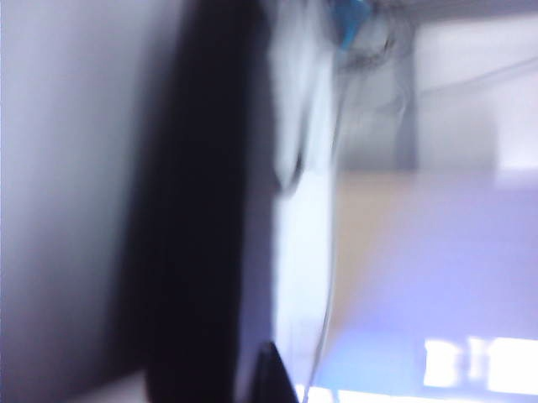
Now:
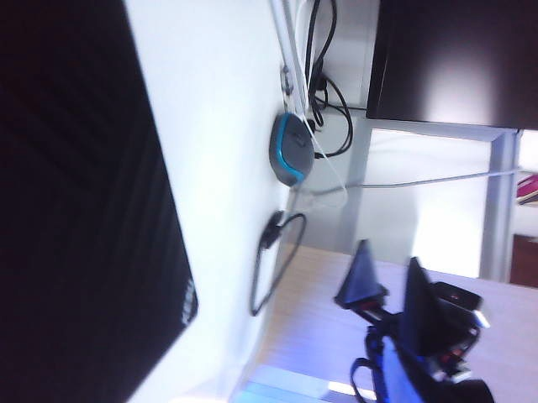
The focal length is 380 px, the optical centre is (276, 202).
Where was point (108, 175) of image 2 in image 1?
moved
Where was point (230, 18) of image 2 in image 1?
out of view
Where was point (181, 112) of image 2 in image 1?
out of view
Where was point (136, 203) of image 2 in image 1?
moved
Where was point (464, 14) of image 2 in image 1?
out of view
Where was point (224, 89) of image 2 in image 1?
out of view
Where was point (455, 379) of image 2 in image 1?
out of view
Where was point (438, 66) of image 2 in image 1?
out of view
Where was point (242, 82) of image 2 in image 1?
out of view
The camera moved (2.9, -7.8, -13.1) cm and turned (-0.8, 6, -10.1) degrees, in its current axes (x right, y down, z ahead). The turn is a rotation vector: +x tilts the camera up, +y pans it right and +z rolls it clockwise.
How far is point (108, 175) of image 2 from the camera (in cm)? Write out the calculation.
Match in image 1: it moved, so can't triangulate
Depth ≈ 13.1 cm
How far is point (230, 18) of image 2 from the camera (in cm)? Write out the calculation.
Match in image 1: out of view, so can't triangulate
Depth ≈ 21.7 cm
